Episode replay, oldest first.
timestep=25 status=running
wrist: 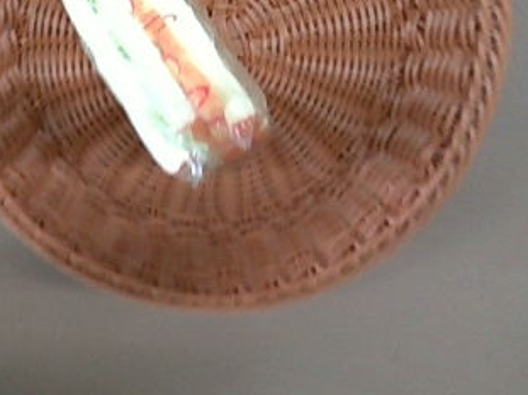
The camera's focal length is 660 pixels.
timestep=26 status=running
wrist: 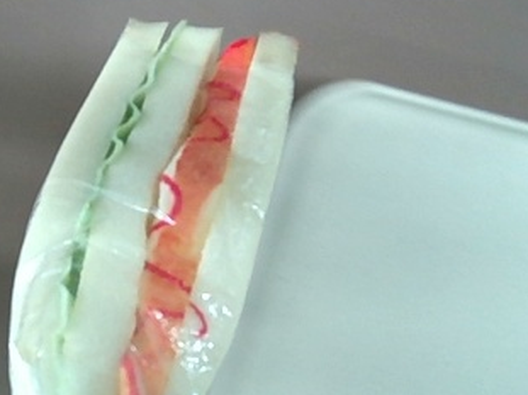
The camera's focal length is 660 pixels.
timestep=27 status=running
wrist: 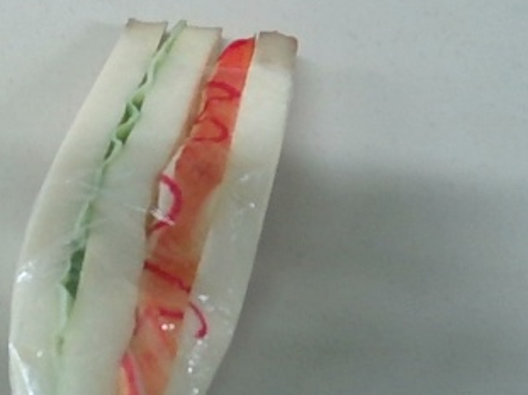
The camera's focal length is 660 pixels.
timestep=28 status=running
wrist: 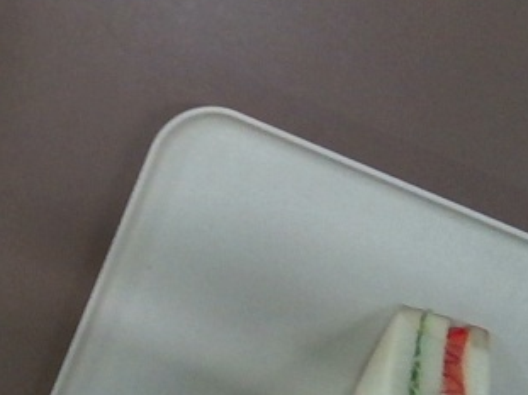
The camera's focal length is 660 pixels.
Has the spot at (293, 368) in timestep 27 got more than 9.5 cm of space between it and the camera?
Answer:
yes
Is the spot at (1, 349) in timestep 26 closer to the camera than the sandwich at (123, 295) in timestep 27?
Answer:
no
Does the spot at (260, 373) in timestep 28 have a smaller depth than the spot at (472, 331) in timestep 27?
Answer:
no
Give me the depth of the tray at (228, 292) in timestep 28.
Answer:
around 36.2 cm
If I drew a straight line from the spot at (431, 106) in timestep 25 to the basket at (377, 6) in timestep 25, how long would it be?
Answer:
around 6.3 cm
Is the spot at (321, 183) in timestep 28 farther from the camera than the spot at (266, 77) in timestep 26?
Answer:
yes
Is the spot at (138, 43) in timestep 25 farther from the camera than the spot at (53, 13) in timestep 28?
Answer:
no
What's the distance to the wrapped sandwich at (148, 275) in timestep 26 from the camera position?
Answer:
around 13.4 cm
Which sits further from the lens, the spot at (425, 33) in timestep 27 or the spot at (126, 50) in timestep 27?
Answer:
the spot at (425, 33) in timestep 27
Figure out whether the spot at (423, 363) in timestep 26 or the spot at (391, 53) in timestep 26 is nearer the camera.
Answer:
the spot at (391, 53) in timestep 26
